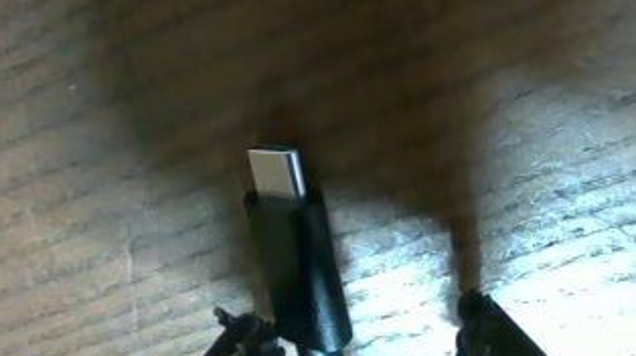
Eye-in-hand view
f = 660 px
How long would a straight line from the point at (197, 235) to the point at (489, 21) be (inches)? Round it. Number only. 2
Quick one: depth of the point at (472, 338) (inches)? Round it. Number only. 4
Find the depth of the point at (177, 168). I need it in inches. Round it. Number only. 4
